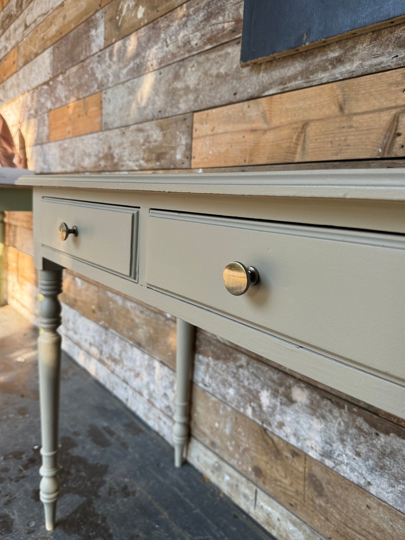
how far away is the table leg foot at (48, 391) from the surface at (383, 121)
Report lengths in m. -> 0.838 m
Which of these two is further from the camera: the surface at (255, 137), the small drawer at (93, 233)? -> the surface at (255, 137)
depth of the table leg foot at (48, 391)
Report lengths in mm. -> 1049 mm
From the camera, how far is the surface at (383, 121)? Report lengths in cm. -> 82.3 cm
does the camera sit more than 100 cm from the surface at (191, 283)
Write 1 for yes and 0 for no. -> 0
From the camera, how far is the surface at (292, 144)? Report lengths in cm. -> 94.5 cm
